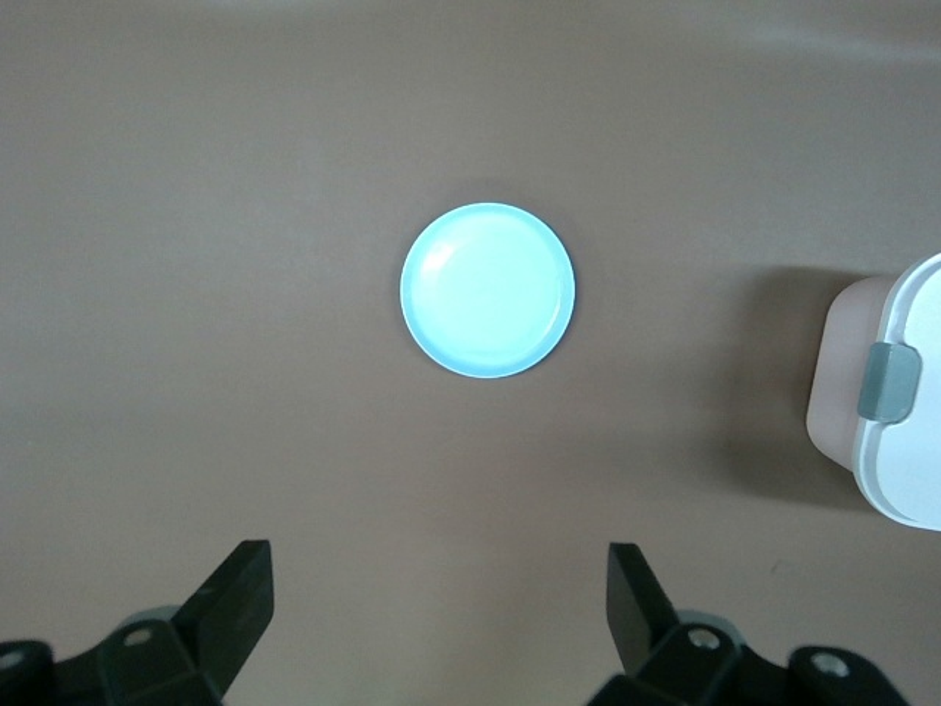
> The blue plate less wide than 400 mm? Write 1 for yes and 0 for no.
1
